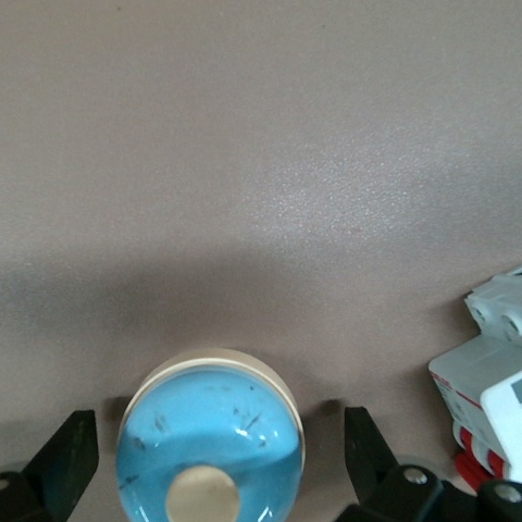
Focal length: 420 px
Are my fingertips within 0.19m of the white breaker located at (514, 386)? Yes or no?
yes
